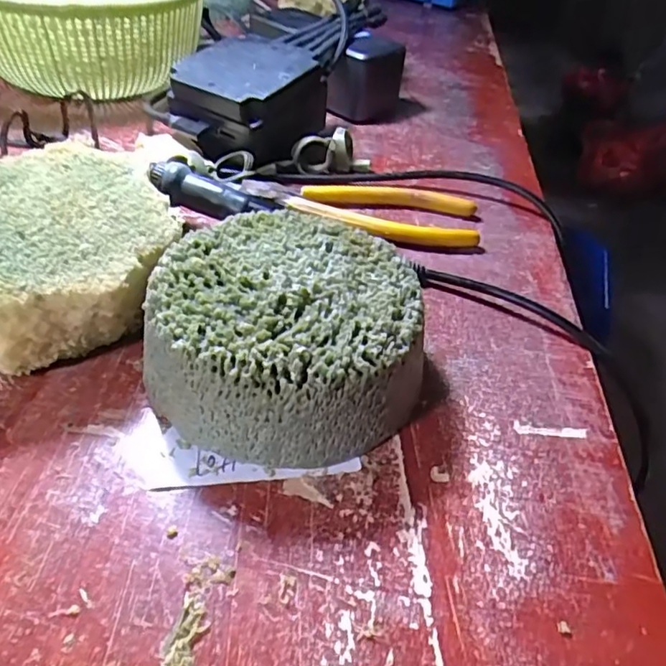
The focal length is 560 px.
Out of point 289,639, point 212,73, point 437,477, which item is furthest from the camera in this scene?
point 212,73

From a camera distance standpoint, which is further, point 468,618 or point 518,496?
point 518,496

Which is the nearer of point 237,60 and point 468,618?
point 468,618

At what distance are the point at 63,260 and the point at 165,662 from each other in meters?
0.14

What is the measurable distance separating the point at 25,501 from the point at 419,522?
0.422ft

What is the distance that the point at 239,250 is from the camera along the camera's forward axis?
217mm

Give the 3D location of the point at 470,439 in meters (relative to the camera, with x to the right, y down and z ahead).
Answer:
(0.053, 0.041, 0.216)

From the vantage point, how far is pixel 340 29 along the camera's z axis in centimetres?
41.4

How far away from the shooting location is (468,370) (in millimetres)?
244

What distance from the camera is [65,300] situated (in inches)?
7.78

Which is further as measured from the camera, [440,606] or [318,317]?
[318,317]

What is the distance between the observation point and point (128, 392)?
0.717ft

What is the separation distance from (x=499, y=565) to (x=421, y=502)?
31mm

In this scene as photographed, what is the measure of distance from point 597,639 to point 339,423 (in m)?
0.10

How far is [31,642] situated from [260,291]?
12.2cm

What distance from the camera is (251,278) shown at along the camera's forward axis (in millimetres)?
204

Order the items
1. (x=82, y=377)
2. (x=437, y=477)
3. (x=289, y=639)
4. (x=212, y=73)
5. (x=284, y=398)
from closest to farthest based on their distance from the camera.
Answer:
(x=289, y=639)
(x=284, y=398)
(x=437, y=477)
(x=82, y=377)
(x=212, y=73)

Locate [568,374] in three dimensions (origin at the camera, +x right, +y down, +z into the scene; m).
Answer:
(0.104, 0.018, 0.248)

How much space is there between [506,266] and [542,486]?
0.14 metres

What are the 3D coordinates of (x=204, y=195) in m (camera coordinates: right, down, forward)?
(-0.066, -0.071, 0.290)

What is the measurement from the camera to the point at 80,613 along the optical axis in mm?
158

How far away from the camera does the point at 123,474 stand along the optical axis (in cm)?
19.2

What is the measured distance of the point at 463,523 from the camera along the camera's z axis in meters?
0.19
